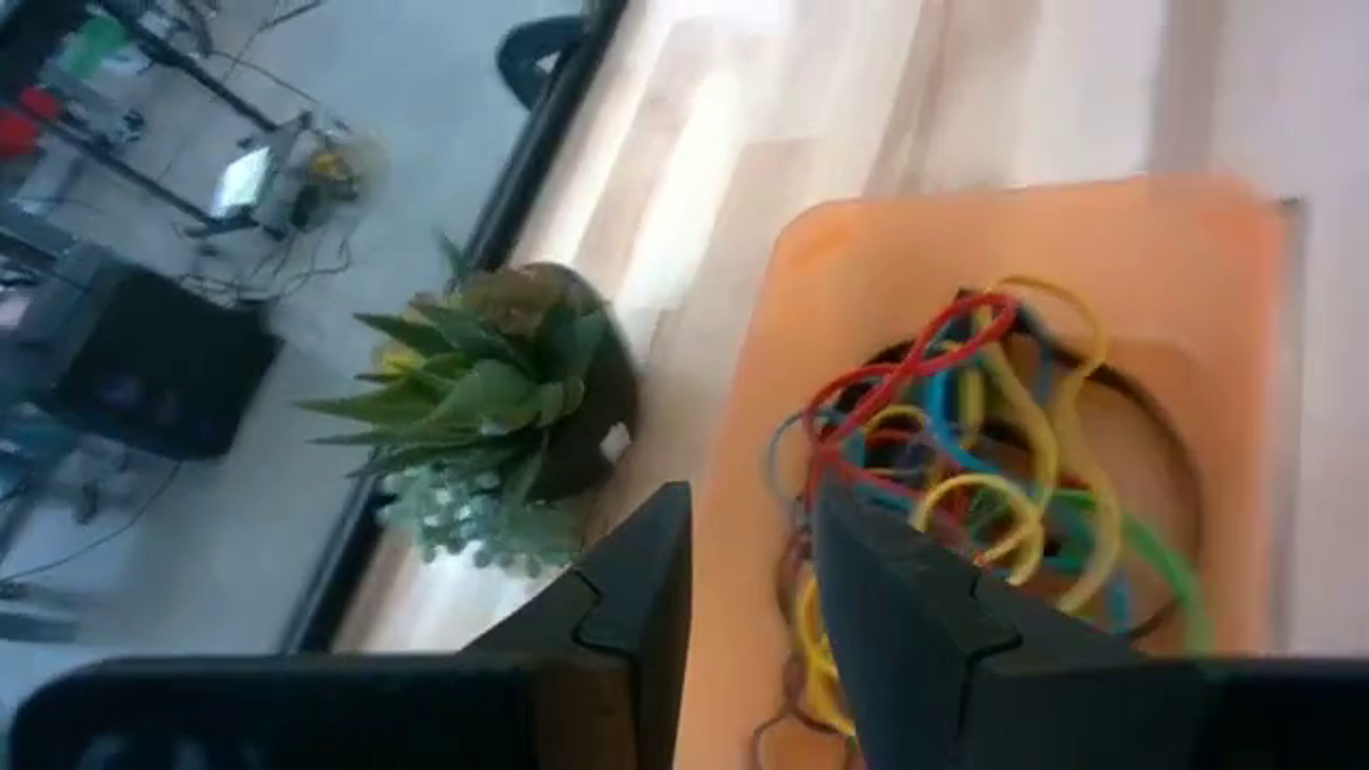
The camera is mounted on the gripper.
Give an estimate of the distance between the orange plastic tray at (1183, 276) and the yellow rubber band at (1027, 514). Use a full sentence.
The actual distance between the orange plastic tray at (1183, 276) and the yellow rubber band at (1027, 514) is close to 3.0 inches.
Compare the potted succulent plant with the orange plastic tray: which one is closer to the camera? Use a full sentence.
Of the potted succulent plant and the orange plastic tray, the lower depth value goes to the orange plastic tray.
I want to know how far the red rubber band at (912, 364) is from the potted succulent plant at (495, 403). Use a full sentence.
Measured point to point, the red rubber band at (912, 364) and the potted succulent plant at (495, 403) are 5.0 inches apart.
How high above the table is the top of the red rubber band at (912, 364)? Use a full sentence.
The top of the red rubber band at (912, 364) is 2.1 inches above the table.
